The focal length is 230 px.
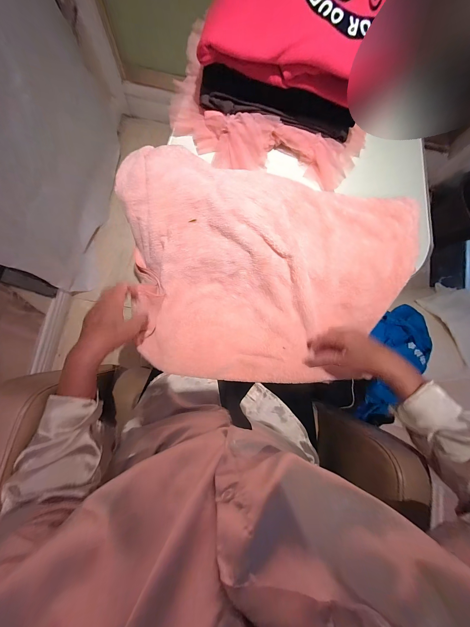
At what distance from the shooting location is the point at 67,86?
68.9 centimetres

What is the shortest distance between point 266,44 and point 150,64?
0.889 metres

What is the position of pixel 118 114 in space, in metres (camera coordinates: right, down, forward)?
(-0.496, -0.844, 0.996)

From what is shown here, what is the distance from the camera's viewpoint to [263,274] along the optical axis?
45.8 centimetres

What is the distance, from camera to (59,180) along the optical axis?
2.468 ft

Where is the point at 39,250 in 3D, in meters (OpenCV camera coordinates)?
(-0.621, -0.201, 0.745)

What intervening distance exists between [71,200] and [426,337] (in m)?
1.262

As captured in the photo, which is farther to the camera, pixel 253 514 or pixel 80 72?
pixel 80 72

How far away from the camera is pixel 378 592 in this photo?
0.176 metres

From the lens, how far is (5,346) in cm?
68.8

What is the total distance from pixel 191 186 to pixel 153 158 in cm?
9.9

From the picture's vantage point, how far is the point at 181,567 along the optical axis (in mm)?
155

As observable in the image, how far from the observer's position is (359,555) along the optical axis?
0.642 ft

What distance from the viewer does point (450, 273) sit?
117.0 cm

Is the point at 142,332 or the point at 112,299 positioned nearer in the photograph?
the point at 112,299

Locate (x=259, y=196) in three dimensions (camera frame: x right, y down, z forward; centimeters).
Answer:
(4.6, -21.4, 42.9)

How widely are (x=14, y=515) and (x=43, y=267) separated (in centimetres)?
73.4

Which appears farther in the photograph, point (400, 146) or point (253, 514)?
point (400, 146)

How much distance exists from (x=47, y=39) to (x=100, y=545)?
3.493 feet

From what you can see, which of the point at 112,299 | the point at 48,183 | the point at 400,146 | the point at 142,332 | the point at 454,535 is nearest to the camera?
the point at 454,535

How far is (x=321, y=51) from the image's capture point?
1.220 feet

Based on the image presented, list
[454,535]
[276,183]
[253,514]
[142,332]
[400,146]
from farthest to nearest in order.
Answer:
[400,146] → [142,332] → [276,183] → [454,535] → [253,514]

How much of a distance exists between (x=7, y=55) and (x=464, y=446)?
1.155m
